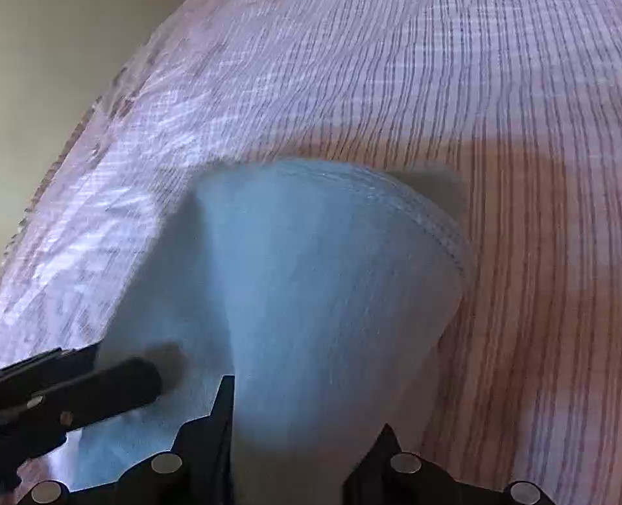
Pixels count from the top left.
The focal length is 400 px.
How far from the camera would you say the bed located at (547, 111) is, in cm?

I'd estimate 13.4 cm.

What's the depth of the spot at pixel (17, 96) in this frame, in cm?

Depth: 133.4 cm.

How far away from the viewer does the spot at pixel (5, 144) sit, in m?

I'd estimate 1.323 m.

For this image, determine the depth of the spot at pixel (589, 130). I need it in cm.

Depth: 11.9 cm.

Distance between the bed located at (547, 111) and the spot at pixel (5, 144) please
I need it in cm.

~190.2 cm

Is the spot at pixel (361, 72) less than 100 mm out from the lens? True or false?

false

